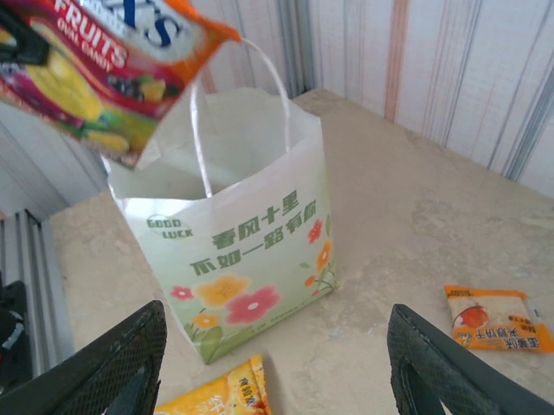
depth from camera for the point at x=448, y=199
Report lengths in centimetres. Roughly 55.6 cm
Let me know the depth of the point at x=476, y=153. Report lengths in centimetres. Roughly 59.5 cm
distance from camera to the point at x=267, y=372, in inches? Roughly 16.1 in
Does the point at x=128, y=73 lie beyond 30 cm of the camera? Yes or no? No
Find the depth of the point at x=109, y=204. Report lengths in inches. Roughly 27.1 in
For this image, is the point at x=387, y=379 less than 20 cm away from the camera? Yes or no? No
